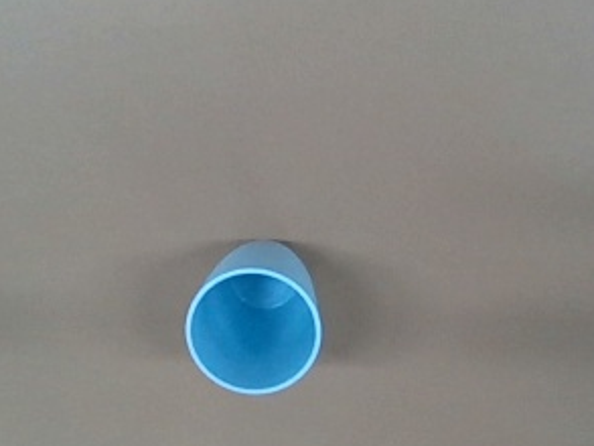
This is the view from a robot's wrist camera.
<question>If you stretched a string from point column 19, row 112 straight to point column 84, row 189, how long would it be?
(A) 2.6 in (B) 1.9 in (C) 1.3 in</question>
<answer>A</answer>
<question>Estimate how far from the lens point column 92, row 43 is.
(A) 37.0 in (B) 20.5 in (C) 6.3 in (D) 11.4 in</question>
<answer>B</answer>
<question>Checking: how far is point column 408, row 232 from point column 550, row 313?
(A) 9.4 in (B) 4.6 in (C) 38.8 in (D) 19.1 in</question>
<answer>B</answer>
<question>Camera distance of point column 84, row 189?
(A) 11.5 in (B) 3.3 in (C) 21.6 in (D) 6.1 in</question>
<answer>C</answer>
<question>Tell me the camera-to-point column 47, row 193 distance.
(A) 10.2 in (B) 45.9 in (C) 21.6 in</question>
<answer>C</answer>
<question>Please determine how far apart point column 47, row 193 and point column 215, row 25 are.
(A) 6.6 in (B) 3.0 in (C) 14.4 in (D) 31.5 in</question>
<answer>A</answer>
